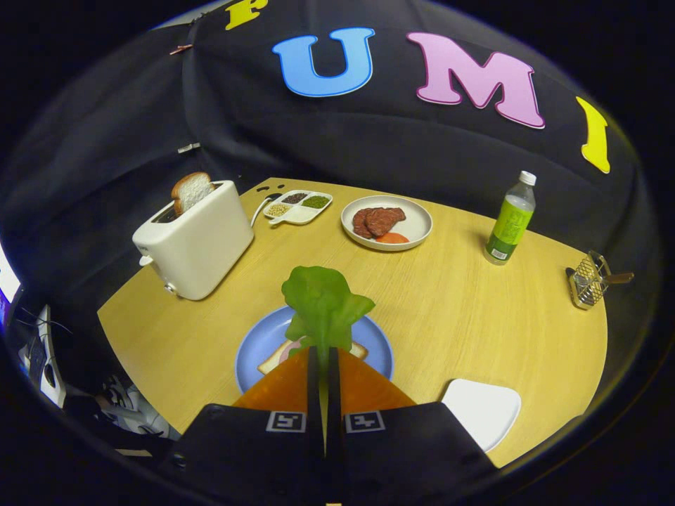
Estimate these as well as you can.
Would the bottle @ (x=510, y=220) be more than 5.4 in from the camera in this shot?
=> yes
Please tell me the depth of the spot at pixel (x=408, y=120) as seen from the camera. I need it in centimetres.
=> Looking through the camera, the spot at pixel (x=408, y=120) is about 48.9 cm away.
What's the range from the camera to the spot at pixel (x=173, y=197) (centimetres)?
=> From the lens, the spot at pixel (x=173, y=197) is about 29.4 cm away.
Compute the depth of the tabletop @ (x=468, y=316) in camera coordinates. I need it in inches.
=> The tabletop @ (x=468, y=316) lies at roughly 12.3 in from the camera.
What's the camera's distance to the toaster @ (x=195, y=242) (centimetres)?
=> Along the camera's viewing axis, the toaster @ (x=195, y=242) is 32.3 cm out.
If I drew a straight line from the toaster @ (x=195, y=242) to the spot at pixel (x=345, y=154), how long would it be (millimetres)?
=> distance from the toaster @ (x=195, y=242) to the spot at pixel (x=345, y=154) is roughly 532 mm
